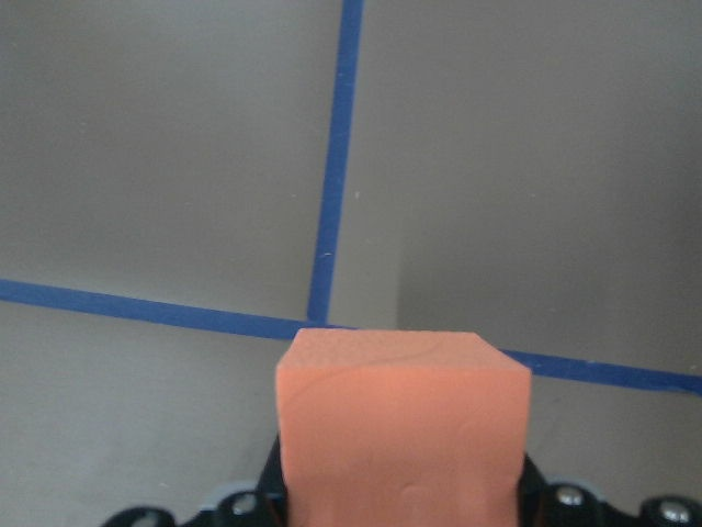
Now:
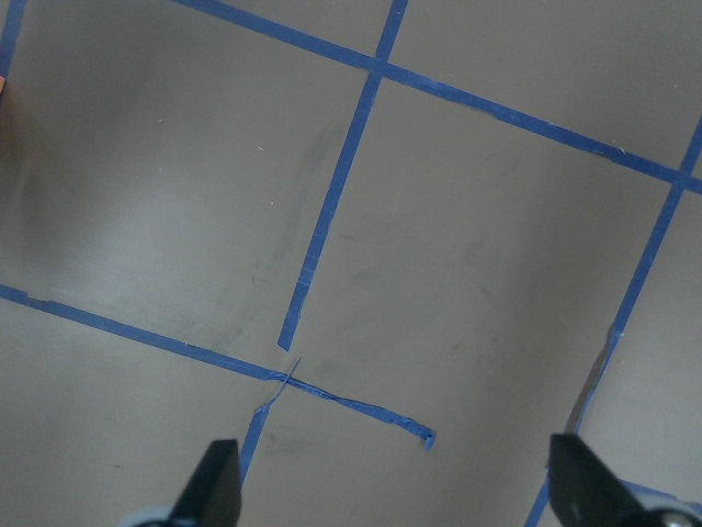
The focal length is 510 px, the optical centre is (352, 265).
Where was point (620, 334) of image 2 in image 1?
out of view
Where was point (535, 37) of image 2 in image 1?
[533, 243]
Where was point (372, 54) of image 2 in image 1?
[301, 314]
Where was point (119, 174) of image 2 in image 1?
out of view
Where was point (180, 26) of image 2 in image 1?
[22, 331]
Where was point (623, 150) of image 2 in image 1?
out of view
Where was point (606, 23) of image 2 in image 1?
[630, 202]
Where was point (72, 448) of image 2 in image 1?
out of view
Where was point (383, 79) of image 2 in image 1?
hidden
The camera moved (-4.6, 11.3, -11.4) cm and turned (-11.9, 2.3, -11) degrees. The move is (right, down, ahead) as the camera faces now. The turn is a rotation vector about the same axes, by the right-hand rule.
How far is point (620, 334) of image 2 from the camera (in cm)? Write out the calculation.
Match in image 1: out of view, so can't triangulate
Depth ~ 38.8 cm
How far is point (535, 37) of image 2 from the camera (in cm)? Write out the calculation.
Match in image 1: (533, 243)
Lens distortion: small
Corrected for the turn = (533, 243) rotated by (11.9, -2.3, 11) degrees = (525, 170)
Shift in y = 170 - 37 = 133 px
Pixels from centre = 170 - 265 = -95 px
Depth = (focal length * move down - pixels from centre * move ahead) / shift = (510 * 11.3 - (-95) * (-11.4)) / 133 = (5763 - 1083) / 133 = 4680 / 133 = 35.2 cm
